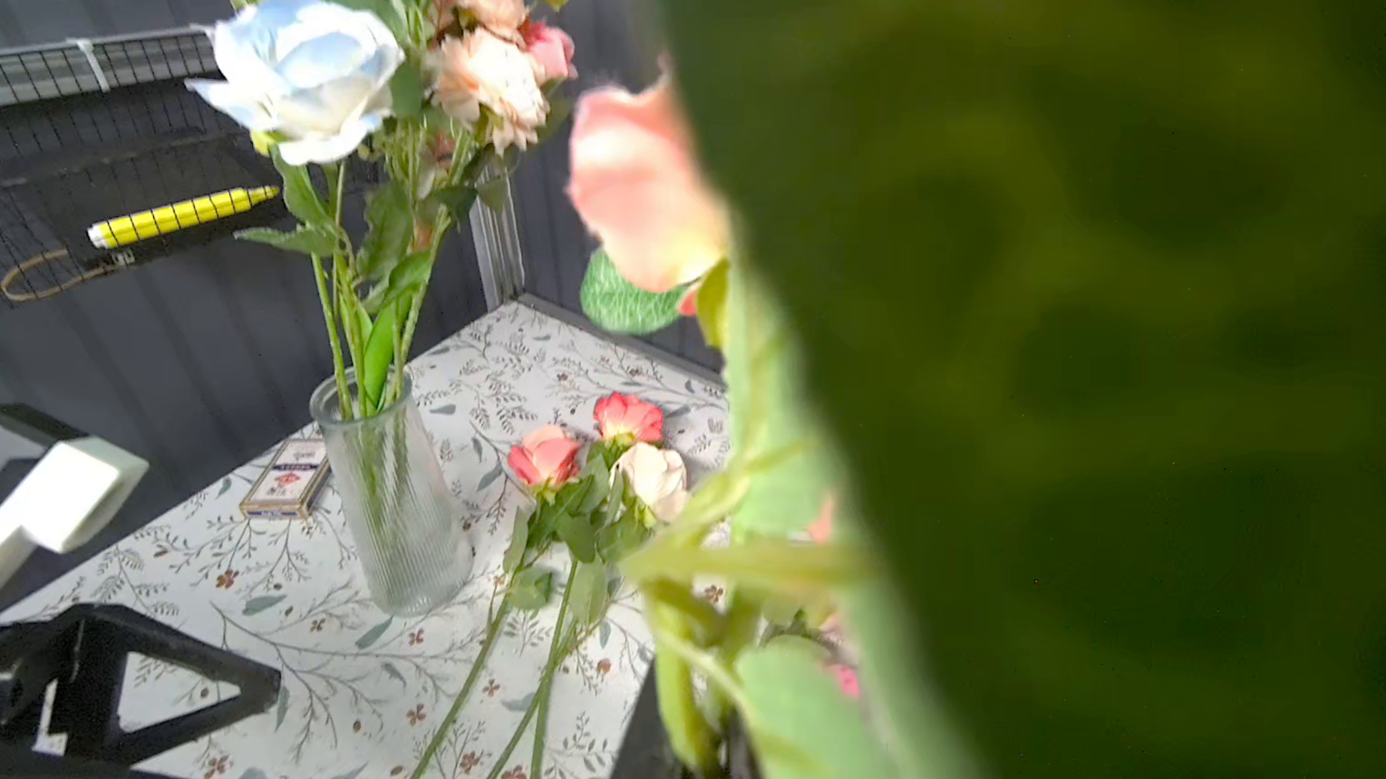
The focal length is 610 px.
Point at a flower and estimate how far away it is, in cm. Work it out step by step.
Location: (310, 59)
Endpoints: (256, 131), (349, 8)
Apparent size = √((349 - 256)² + (131 - 8)²) = 154 px
Real size ≈ 7.0 cm
Distance from the camera = focal length × real size / apparent size = 610 × 7.0 / 154 = 27.7 cm
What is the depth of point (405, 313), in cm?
44.9
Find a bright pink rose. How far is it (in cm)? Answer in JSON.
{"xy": [546, 458], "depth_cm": 61.1}
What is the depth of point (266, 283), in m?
0.68
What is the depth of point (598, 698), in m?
0.48
